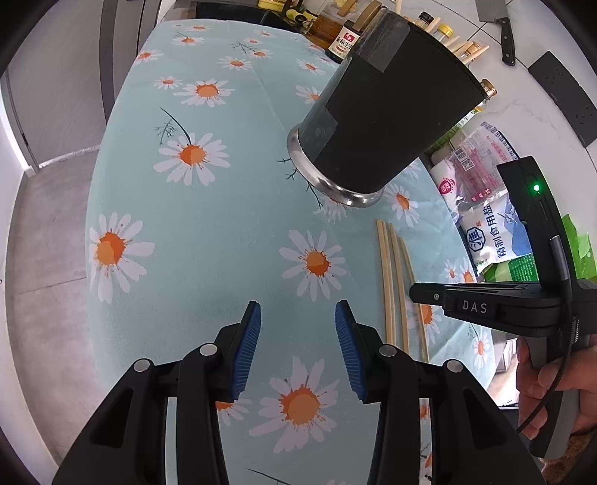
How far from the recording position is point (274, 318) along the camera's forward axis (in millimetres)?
144

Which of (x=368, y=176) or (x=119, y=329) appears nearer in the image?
(x=119, y=329)

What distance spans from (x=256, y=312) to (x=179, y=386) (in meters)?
0.058

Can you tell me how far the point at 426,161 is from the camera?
1.170 feet

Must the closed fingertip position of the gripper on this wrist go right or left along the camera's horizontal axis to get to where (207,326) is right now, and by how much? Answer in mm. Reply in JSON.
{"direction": "left", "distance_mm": 55}

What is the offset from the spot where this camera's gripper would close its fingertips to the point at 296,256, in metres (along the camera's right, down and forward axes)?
(-0.002, -0.029, 0.038)

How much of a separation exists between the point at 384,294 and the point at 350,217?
76 mm

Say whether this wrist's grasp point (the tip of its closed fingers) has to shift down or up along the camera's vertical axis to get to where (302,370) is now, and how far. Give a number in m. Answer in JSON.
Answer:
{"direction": "down", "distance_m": 0.045}

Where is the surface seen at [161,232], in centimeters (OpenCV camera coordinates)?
(-9.1, -1.1, 13.2)

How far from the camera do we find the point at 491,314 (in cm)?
8.8

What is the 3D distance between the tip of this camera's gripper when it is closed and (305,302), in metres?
0.027

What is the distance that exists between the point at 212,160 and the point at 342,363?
0.611ft

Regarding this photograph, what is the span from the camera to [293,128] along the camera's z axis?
223 millimetres

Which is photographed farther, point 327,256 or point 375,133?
point 327,256

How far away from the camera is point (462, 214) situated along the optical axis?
0.975 feet

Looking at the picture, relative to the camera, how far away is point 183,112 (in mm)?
174

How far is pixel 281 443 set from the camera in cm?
11.1

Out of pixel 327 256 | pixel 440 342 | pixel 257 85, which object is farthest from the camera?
pixel 257 85

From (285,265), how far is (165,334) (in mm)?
94

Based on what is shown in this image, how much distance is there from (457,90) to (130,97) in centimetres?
29.5

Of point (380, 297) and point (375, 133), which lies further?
point (380, 297)

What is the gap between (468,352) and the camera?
0.221 meters

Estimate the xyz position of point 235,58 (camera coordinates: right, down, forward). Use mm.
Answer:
(-98, -291, 250)

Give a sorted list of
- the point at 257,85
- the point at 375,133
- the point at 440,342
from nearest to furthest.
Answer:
the point at 375,133
the point at 440,342
the point at 257,85

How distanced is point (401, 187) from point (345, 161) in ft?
0.429

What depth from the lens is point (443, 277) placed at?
0.800ft

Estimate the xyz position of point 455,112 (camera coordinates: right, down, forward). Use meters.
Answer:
(0.112, -0.099, 0.116)
